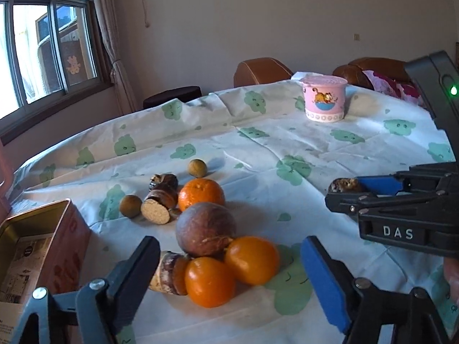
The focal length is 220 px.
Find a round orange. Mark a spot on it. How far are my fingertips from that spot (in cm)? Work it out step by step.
Where the fingertips would meet: at (229, 238), depth ≈ 13.1 cm
Round orange: at (253, 258), depth ≈ 14.1 cm
Ahead = object depth − fingertip depth = 14.1 − 13.1 = 1.0 cm
Right of the fingertips ≈ 1.6 cm
Down from the fingertips ≈ 1.7 cm
Total distance = √(ahead² + right² + down²) = √(1.0² + 1.6² + 1.7²) = 2.5 cm
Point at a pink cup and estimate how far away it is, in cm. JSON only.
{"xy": [325, 93], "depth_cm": 37.0}
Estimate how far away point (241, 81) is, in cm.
167.3
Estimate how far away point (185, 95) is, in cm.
193.1
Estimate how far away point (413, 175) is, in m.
0.14
